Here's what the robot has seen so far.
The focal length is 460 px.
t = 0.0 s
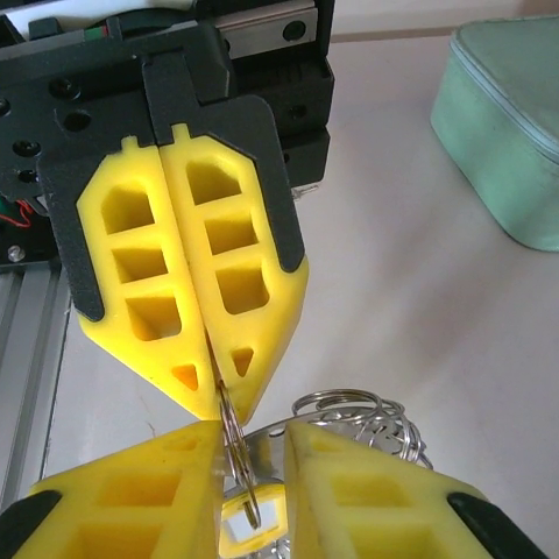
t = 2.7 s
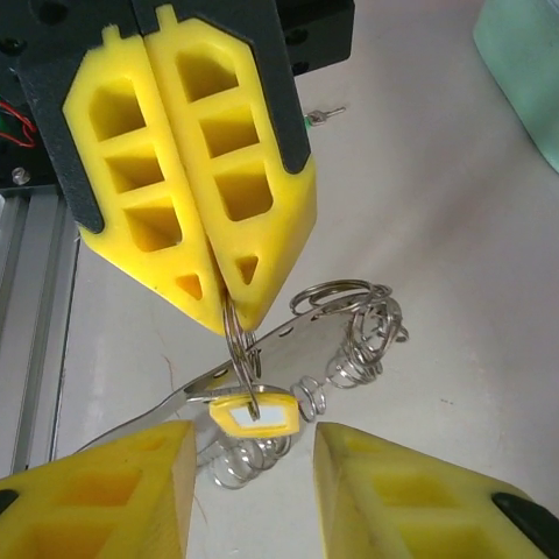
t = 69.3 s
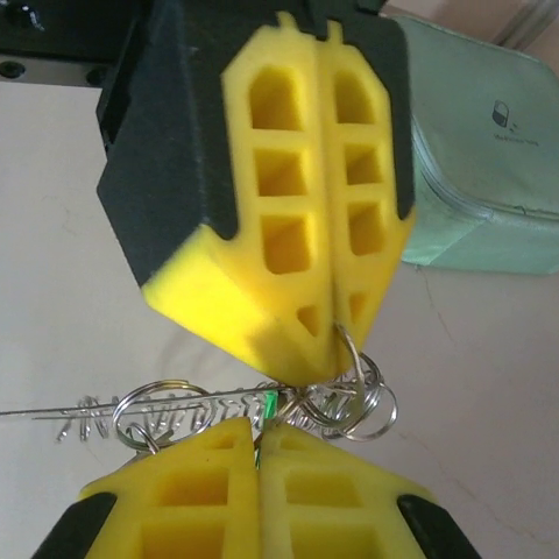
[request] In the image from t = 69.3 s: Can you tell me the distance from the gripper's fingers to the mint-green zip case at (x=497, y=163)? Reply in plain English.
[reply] The distance from the fingertips to the mint-green zip case at (x=497, y=163) is 14.9 inches.
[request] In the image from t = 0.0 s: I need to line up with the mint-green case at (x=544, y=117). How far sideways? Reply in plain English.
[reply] The left/right gap between the gripper fingers and the mint-green case at (x=544, y=117) measures 8.5 inches to the right.
